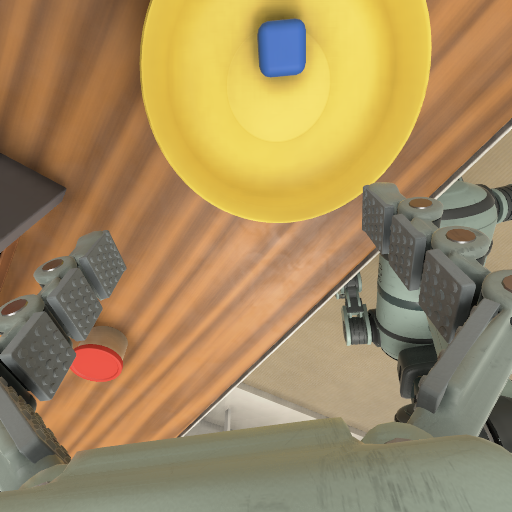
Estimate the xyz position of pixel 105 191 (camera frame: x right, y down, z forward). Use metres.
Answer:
(-0.196, -0.084, 0.411)

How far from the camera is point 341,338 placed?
171.7 cm

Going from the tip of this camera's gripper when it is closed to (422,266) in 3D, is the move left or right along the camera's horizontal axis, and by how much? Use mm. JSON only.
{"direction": "right", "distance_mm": 64}

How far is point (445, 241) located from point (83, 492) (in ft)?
0.332

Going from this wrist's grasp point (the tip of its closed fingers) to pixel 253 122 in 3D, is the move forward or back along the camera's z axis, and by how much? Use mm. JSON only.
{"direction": "forward", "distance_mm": 216}

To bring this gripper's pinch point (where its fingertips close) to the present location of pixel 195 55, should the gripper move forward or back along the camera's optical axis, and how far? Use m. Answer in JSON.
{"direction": "forward", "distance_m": 0.167}

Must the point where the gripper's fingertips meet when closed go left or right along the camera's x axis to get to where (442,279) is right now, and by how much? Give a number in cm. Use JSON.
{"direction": "right", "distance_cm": 6.0}

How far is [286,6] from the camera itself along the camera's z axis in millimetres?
303

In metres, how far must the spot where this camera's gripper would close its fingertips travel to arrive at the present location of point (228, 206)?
0.208

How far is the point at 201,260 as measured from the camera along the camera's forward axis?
47.4cm

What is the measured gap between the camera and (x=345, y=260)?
0.484m

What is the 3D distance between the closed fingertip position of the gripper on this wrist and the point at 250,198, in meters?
0.229

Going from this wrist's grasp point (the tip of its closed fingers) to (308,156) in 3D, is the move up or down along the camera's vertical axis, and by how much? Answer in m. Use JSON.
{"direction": "up", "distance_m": 0.106}

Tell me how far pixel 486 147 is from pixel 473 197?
352 millimetres

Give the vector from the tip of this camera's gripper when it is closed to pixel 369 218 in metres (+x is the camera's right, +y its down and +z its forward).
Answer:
(0.058, -0.004, -0.011)

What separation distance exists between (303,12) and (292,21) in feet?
0.096

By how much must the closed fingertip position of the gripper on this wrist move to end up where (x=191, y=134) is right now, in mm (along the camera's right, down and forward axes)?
(-62, -121, 199)

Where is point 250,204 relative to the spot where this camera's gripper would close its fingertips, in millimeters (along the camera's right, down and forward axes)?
(2, -47, 217)

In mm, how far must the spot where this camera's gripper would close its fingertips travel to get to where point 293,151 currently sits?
262

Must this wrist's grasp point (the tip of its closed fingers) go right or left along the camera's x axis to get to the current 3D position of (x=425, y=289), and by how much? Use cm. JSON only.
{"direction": "right", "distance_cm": 6.1}
